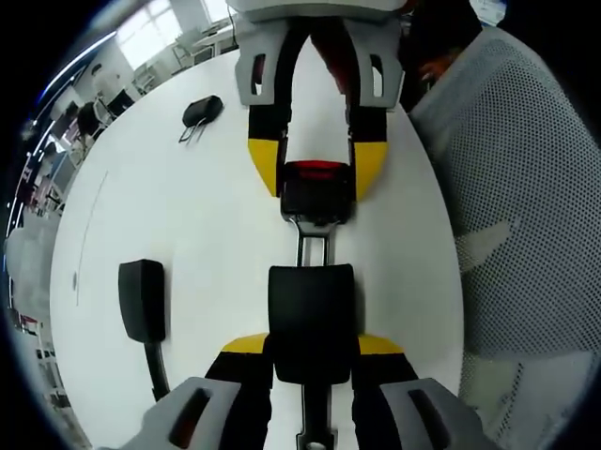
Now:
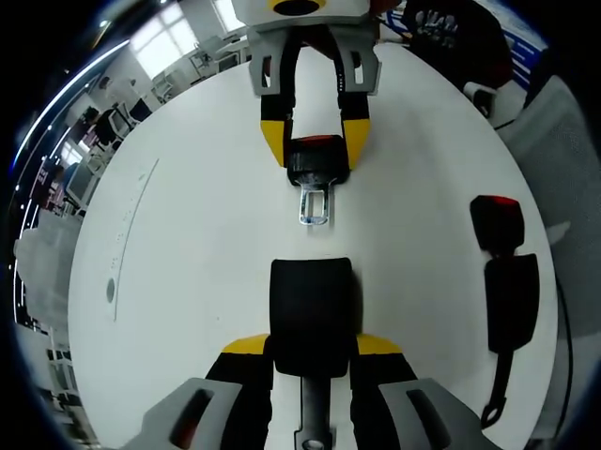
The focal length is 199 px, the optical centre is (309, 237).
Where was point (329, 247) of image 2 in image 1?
[164, 243]
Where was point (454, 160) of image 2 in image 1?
[304, 148]
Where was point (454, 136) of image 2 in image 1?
[324, 120]
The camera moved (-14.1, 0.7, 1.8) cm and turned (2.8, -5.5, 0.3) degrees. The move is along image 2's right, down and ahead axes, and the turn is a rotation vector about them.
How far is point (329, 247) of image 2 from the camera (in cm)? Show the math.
Same point in image 1: (164, 243)
Lens distortion: too large to triangulate
Estimated depth ~ 15.0 cm
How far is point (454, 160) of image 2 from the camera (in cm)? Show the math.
Same point in image 1: (304, 148)
Lens distortion: too large to triangulate
Estimated depth ~ 15.7 cm
